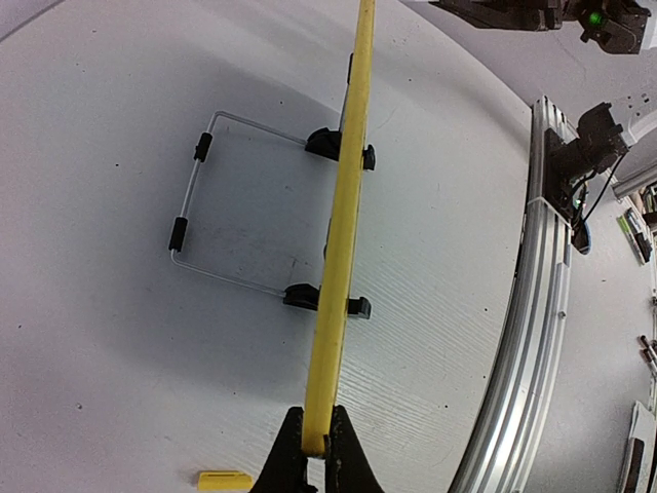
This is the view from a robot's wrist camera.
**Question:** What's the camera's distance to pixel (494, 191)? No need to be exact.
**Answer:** Approximately 0.44 meters.

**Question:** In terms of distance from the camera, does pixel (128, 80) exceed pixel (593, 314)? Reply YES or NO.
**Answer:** NO

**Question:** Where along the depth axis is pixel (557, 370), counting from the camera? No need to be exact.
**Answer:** It's about 0.37 meters away.

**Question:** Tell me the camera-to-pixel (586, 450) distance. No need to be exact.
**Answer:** Roughly 0.35 meters from the viewpoint.

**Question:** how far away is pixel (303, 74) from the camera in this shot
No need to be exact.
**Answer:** Pixel (303, 74) sits about 0.39 meters away.

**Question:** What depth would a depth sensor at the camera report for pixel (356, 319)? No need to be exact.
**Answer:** Estimated at 0.31 meters.

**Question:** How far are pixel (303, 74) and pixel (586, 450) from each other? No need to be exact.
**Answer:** roughly 0.66 meters

